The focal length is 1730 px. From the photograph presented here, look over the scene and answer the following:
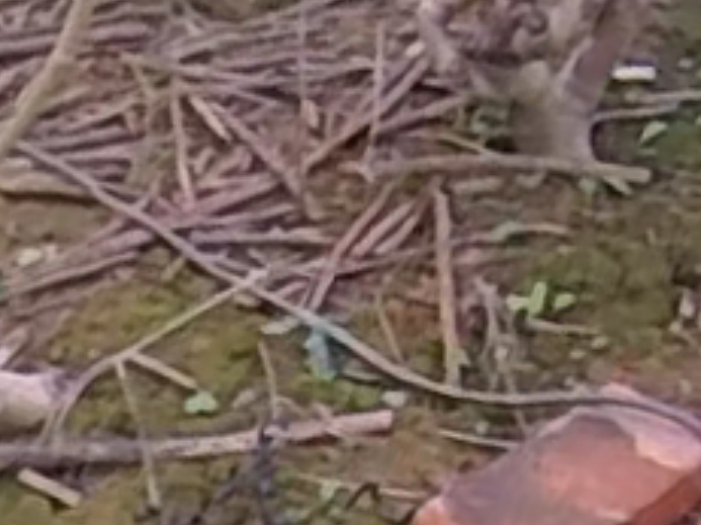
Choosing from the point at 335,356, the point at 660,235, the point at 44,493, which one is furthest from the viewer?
the point at 660,235

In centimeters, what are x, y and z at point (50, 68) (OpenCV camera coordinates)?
(-36.4, -23.7, 216.7)

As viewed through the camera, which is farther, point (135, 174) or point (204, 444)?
point (135, 174)

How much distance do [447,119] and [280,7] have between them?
0.479 m

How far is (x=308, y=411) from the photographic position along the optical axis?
4.897ft

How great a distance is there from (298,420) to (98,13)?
0.991 metres

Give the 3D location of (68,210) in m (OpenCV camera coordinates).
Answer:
(-0.291, -0.054, 1.842)

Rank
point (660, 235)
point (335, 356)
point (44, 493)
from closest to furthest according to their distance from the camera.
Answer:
point (44, 493) → point (335, 356) → point (660, 235)

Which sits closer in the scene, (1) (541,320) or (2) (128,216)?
(1) (541,320)

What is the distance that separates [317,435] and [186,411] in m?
0.123

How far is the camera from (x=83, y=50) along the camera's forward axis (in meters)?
2.202

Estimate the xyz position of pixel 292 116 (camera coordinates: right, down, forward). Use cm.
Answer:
(-6.7, -17.0, 203.9)

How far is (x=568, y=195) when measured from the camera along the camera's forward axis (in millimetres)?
1883

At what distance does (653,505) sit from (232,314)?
0.498m

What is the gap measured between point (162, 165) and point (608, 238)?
506mm

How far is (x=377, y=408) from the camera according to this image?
150.2cm

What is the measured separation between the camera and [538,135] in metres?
1.915

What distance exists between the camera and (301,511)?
4.496ft

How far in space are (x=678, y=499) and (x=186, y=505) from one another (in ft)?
1.259

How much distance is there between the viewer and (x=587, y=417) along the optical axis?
1.395 meters

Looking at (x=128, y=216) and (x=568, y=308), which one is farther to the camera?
(x=128, y=216)

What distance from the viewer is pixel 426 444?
145.6 cm

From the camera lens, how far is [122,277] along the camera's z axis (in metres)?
1.732
